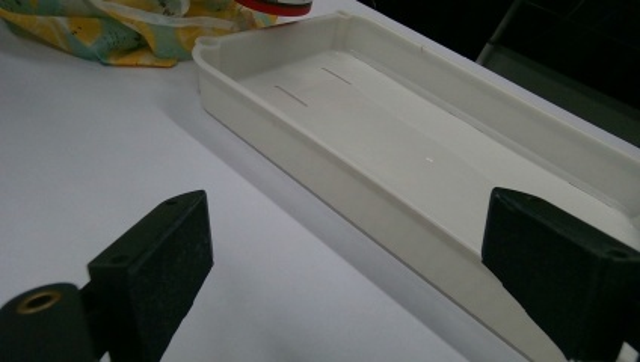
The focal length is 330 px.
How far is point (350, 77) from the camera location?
0.314 metres

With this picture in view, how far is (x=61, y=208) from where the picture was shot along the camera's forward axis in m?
0.155

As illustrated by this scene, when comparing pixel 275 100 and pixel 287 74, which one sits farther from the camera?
pixel 287 74

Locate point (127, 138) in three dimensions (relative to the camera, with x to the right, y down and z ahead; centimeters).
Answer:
(-11.5, -2.6, 19.6)

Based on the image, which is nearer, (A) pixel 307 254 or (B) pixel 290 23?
(A) pixel 307 254

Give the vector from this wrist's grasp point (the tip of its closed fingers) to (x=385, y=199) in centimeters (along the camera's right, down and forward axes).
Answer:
(2.4, 0.3, 5.0)

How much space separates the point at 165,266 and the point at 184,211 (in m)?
0.015

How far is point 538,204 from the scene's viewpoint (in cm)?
8.2

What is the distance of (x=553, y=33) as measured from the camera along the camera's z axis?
129.7 centimetres

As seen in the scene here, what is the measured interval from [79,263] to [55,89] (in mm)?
132

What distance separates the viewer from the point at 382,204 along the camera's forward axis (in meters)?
0.166

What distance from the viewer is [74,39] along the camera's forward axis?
0.741 feet

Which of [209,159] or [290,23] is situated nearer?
[209,159]

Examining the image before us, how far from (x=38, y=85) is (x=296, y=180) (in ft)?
0.574

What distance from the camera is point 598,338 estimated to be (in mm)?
61

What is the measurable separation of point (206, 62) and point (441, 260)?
17.6cm

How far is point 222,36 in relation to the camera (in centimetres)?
22.9

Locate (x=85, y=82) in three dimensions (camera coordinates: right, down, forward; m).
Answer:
(-0.158, -0.067, 0.220)

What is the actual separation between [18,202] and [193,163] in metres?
0.081

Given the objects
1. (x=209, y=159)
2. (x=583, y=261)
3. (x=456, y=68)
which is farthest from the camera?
(x=456, y=68)

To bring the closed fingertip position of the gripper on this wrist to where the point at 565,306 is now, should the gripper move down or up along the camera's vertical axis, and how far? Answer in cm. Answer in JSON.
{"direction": "down", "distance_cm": 1.9}

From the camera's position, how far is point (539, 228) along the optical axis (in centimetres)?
7.4

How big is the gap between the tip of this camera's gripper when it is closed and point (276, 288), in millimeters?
68

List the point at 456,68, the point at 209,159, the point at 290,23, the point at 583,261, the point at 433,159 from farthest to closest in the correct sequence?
the point at 456,68, the point at 290,23, the point at 433,159, the point at 209,159, the point at 583,261

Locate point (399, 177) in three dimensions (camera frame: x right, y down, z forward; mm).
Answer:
(56, -2, 230)

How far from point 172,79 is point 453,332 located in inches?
9.78

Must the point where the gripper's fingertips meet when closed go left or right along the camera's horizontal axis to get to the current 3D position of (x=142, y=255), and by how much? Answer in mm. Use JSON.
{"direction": "left", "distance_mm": 41}
